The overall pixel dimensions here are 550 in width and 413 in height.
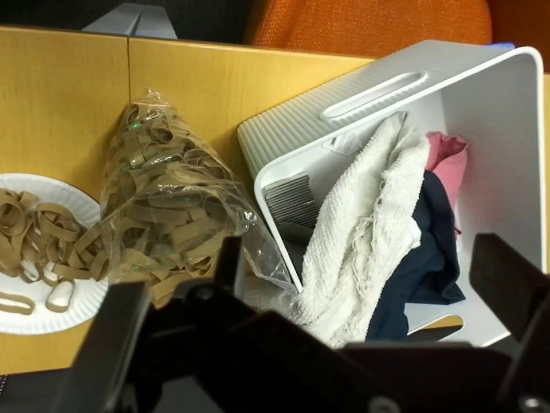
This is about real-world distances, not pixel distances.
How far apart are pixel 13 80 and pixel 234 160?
0.242 meters

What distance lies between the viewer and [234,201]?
37.6cm

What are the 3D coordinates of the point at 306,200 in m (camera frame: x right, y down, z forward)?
(0.042, -0.008, 0.548)

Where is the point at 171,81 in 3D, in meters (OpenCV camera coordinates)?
(-0.114, -0.138, 0.466)

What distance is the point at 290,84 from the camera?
495 mm

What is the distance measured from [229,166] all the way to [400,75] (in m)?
0.226

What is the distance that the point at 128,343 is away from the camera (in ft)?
0.302

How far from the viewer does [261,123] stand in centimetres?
47.1

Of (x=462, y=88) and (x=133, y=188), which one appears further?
(x=462, y=88)

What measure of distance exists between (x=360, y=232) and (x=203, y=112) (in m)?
0.227

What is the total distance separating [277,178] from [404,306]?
269 mm

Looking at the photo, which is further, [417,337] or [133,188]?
[417,337]

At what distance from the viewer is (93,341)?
0.094 metres

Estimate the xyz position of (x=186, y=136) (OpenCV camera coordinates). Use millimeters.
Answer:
(-88, -69, 419)

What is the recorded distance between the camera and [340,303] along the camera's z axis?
1.493 feet

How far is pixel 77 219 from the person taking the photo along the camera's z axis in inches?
19.96

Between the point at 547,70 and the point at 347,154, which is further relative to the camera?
the point at 547,70

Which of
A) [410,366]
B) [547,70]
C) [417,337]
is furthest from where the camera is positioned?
[547,70]

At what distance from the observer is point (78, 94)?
1.475ft

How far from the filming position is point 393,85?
1.362ft

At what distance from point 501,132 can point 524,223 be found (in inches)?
4.68

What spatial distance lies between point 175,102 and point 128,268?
0.664 ft

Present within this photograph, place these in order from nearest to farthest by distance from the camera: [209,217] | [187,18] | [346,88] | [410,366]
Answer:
[410,366] < [209,217] < [346,88] < [187,18]
